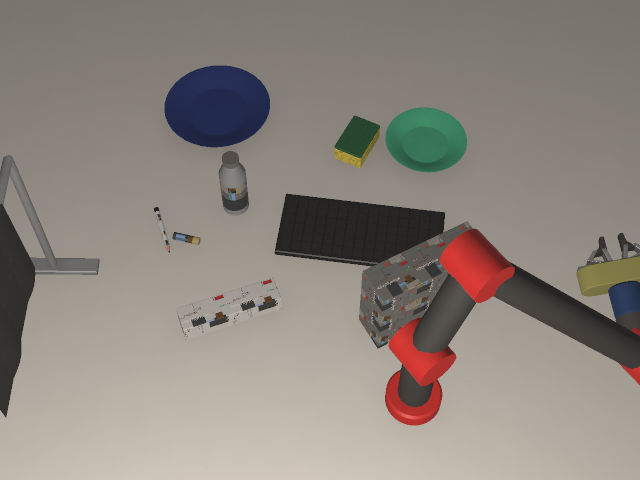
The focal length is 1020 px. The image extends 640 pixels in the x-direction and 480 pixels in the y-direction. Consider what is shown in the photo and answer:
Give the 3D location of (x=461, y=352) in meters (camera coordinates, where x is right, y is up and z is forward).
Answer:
(0.244, -0.194, 1.752)

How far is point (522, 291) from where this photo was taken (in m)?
1.44

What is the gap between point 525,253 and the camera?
73.20 inches

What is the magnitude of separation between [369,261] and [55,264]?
1.852 ft

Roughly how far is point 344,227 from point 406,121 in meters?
0.28

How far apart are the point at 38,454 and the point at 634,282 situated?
3.333ft

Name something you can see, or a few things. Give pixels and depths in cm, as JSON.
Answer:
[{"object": "bottle", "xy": [233, 184], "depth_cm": 181.9}, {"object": "keyboard", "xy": [351, 230], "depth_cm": 186.5}]

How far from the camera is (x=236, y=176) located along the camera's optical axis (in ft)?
5.94

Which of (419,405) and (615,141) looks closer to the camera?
(419,405)

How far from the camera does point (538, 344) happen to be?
5.777 feet

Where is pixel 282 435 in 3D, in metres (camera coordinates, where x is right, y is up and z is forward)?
(-0.062, -0.322, 1.671)

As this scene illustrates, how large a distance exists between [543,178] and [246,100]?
60.7cm

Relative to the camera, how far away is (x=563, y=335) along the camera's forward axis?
5.807 feet

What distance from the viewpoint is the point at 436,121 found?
2.01 m

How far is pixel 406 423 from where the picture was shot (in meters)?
1.67

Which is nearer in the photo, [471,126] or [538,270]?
[538,270]

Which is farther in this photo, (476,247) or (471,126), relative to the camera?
(471,126)

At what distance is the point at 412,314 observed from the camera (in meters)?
1.71
